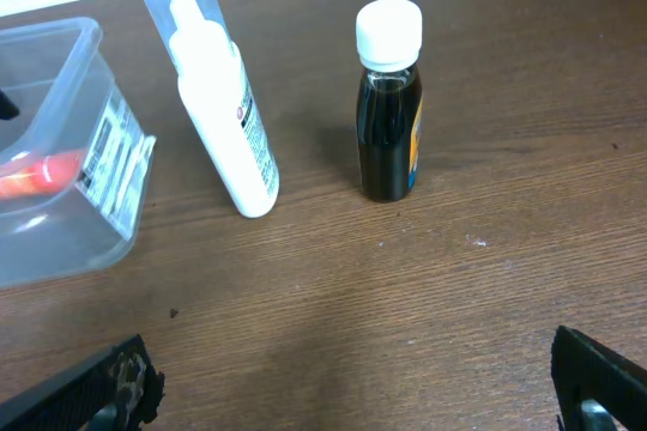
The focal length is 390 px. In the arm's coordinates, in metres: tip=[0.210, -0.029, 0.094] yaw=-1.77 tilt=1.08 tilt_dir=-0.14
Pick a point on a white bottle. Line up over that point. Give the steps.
White bottle: at (213, 85)
Where the gripper would land: (360, 425)
Gap right in the picture ≈ -0.059 m
Gap up in the picture ≈ 0.129 m
Picture right, in the arm's axes = (cos(yaw), sin(yaw)) = (cos(-1.77), sin(-1.77)) = (-0.198, -0.980)
Picture up, in the arm's axes = (-sin(yaw), cos(yaw)) = (0.980, -0.198)
Move = gap right * picture right + gap up * picture up = -0.059 * (-0.198, -0.980) + 0.129 * (0.980, -0.198) = (0.138, 0.032) m
Goal = tip + move = (0.210, -0.029) + (0.138, 0.032) = (0.348, 0.003) m
Distance to move = sqrt(0.138^2 + 0.032^2) = 0.142 m
Lined up to begin with (within 0.02 m)? 0.142 >= 0.02, so no
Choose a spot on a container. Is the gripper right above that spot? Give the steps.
Container: at (43, 229)
Where the gripper would land: (360, 425)
Gap right in the picture ≈ -0.177 m
Gap up in the picture ≈ 0.096 m
Picture right, in the arm's axes = (cos(yaw), sin(yaw)) = (cos(-1.77), sin(-1.77)) = (-0.198, -0.980)
Picture up, in the arm's axes = (-sin(yaw), cos(yaw)) = (0.980, -0.198)
Move = gap right * picture right + gap up * picture up = -0.177 * (-0.198, -0.980) + 0.096 * (0.980, -0.198) = (0.129, 0.154) m
Goal = tip + move = (0.210, -0.029) + (0.129, 0.154) = (0.339, 0.125) m
Distance to move = sqrt(0.129^2 + 0.154^2) = 0.201 m
Lined up (within 0.02 m)? 0.201 >= 0.02, so no
